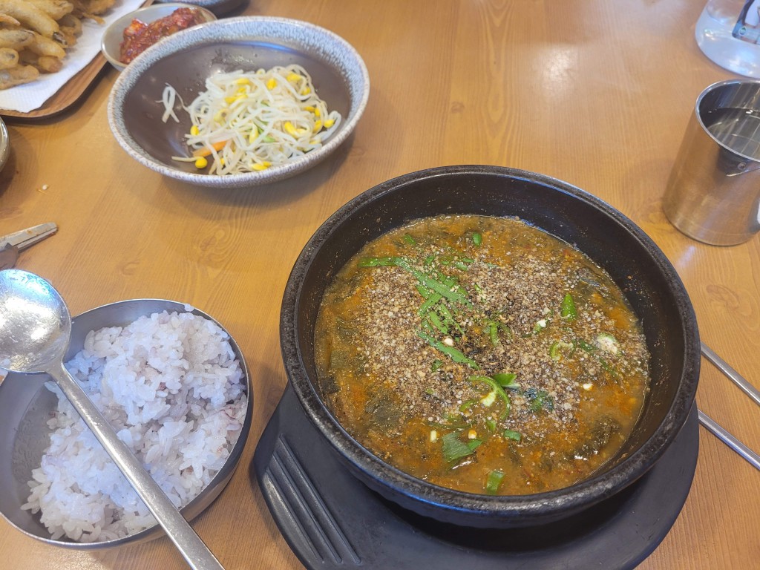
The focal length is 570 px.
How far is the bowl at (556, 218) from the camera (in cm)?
26.0
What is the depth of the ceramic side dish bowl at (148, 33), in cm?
43.0
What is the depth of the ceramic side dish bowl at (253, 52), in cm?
37.7
